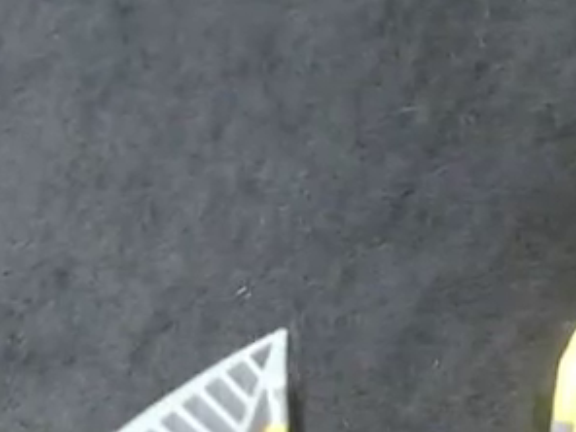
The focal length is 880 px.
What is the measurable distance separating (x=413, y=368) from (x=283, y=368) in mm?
107

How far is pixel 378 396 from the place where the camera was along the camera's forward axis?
22.9cm

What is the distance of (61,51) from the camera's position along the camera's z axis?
226 millimetres

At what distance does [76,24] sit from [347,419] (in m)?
0.12

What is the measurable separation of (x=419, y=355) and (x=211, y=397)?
0.12 meters

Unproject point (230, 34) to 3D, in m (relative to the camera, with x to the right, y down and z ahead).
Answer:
(-0.014, -0.045, 0.221)

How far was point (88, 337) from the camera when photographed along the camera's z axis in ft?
0.77

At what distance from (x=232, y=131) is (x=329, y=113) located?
2.5 centimetres

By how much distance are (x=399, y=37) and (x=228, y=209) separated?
0.199ft

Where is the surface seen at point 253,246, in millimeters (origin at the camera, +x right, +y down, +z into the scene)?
(-9, 8, 226)

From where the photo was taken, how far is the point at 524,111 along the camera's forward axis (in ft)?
0.71

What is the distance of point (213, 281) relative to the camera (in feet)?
0.75

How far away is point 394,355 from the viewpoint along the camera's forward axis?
227mm

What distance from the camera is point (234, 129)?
22.3 centimetres

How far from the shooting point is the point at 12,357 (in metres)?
0.24

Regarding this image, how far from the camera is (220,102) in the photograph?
0.22 m

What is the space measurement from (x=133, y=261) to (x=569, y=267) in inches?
4.39

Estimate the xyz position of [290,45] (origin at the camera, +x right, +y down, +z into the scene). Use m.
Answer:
(0.001, -0.042, 0.219)
